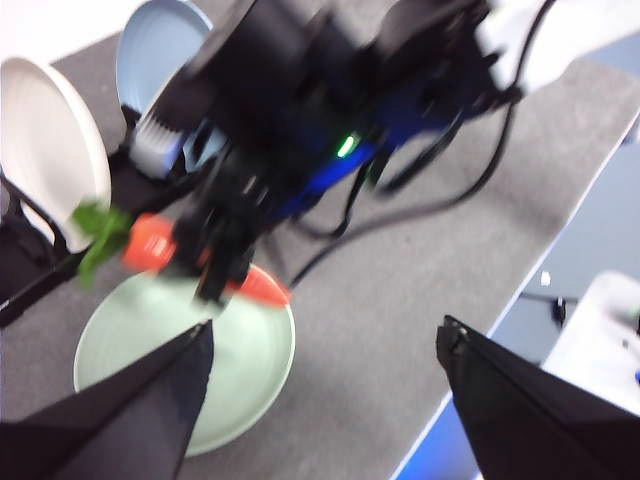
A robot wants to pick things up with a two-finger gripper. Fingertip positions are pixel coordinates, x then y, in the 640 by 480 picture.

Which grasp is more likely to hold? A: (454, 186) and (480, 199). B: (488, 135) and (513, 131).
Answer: B

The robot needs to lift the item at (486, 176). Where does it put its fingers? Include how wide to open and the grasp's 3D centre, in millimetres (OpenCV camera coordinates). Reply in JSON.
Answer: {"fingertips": [[485, 135], [514, 145]], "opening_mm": 38, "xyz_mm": [216, -126, 573]}

